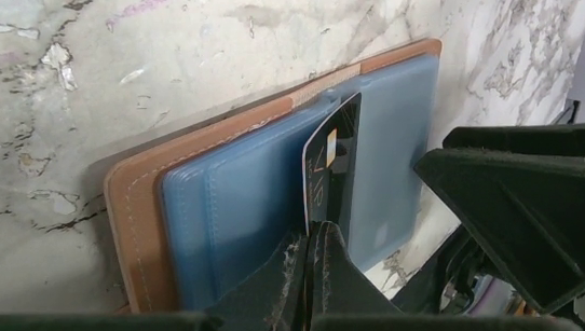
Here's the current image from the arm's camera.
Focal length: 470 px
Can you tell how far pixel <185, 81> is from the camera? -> That's 114 mm.
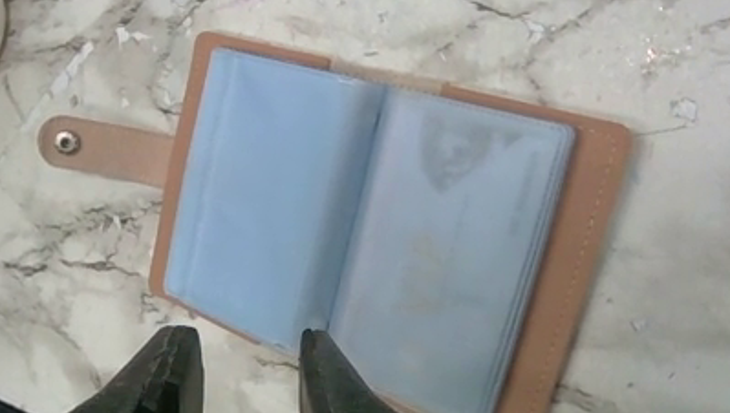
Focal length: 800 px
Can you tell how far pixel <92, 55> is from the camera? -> That's 330 mm.
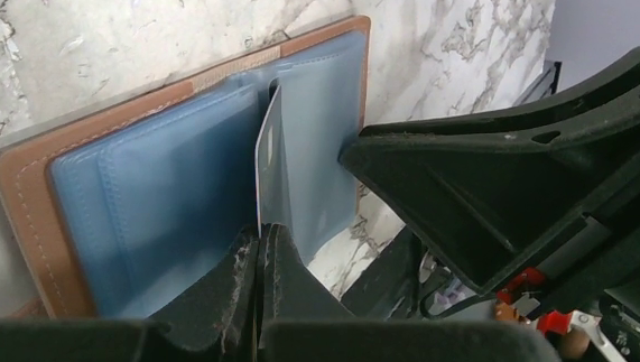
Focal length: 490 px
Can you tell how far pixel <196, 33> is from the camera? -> That's 142 mm.
